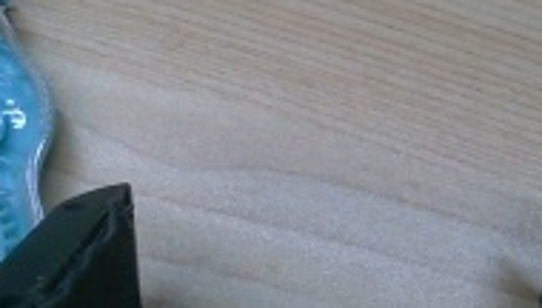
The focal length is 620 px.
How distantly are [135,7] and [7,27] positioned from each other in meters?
0.029

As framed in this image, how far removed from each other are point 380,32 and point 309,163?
37mm

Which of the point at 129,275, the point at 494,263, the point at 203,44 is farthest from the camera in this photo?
the point at 203,44

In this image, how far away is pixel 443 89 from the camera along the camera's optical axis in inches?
5.05

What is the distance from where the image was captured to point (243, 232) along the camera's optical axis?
113mm

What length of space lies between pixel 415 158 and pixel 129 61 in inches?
2.49

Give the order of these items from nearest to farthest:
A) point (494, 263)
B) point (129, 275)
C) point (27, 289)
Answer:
point (27, 289) → point (129, 275) → point (494, 263)

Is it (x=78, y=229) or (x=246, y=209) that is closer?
(x=78, y=229)

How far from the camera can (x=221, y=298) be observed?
0.349 ft

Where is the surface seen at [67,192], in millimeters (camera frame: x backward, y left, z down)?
(-118, 38, 7)

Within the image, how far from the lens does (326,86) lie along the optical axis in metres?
0.129

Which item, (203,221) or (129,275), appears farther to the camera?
(203,221)

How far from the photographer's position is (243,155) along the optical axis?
0.121 meters

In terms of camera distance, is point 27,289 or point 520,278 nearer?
point 27,289

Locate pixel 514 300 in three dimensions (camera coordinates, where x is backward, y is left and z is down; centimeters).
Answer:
(-10.5, -4.2, 2.5)

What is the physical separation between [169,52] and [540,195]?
0.081 m

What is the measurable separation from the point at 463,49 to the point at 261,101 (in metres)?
0.046

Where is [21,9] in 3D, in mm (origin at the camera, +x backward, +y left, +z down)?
(-143, 56, -33)

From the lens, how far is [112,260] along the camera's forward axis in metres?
0.079

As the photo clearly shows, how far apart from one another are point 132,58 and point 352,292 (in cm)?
6.8

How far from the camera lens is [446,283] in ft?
0.350

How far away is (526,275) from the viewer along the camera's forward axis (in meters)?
0.107

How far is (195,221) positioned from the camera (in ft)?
0.374
